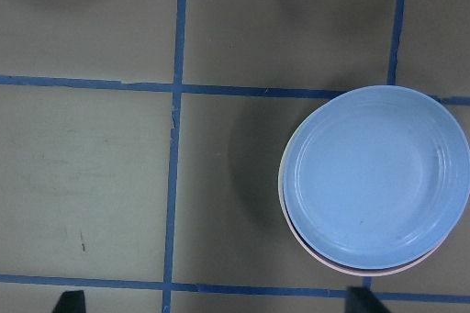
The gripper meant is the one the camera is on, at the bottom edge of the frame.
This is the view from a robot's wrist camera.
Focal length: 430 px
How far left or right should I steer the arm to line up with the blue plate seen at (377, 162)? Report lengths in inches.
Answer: right 8.4
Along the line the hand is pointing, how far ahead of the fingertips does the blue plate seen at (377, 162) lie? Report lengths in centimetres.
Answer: 33.3
